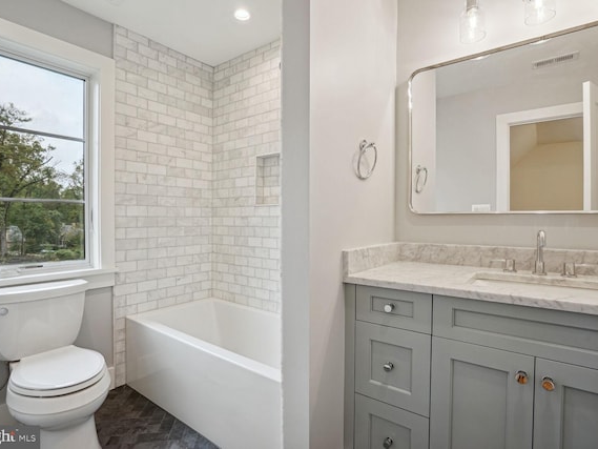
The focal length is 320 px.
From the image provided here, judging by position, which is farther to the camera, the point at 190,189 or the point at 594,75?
the point at 190,189

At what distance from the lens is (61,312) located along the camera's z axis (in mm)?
1924

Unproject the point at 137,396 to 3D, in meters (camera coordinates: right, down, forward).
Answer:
(-1.14, 1.22, 2.28)

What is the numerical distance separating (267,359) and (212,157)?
1.85 meters

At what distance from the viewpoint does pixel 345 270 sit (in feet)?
4.92

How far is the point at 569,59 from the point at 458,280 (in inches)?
45.9

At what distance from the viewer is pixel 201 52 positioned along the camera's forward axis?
2736mm

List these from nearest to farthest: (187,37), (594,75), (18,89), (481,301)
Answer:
(481,301) < (594,75) < (18,89) < (187,37)

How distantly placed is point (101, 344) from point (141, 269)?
1.89ft

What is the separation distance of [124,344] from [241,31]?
252 centimetres

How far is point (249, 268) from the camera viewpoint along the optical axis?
8.98ft

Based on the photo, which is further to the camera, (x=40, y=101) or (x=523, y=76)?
(x=40, y=101)

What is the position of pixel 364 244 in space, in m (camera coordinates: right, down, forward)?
(0.34, 0.10, 1.68)

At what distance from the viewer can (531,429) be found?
1.10 metres

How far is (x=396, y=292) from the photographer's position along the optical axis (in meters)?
1.38

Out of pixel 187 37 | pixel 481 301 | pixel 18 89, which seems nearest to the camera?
pixel 481 301

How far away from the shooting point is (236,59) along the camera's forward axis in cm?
281

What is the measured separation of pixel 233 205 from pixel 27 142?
4.71ft

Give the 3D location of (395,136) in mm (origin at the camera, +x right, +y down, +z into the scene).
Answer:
(601, -547, 1983)

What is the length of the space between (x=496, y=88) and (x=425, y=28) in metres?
0.57

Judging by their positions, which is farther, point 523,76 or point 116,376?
point 116,376

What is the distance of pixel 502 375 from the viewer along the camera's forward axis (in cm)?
115

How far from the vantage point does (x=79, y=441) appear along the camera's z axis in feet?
5.27
